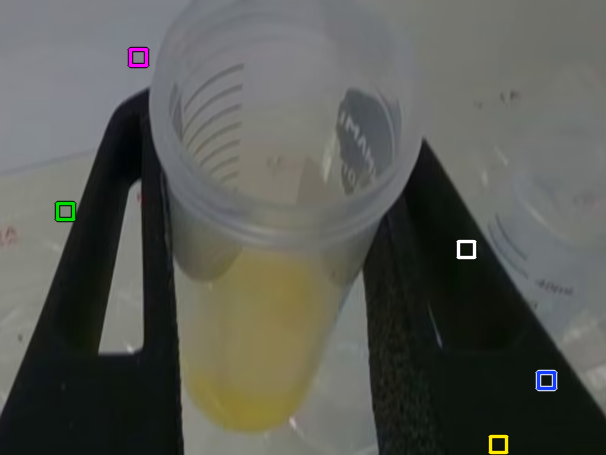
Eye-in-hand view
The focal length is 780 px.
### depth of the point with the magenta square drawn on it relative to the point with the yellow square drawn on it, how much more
23.3 centimetres

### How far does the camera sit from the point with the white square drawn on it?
9.6 centimetres

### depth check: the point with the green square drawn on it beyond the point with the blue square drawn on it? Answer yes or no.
yes

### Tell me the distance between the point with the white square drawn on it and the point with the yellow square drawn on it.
2.8 centimetres

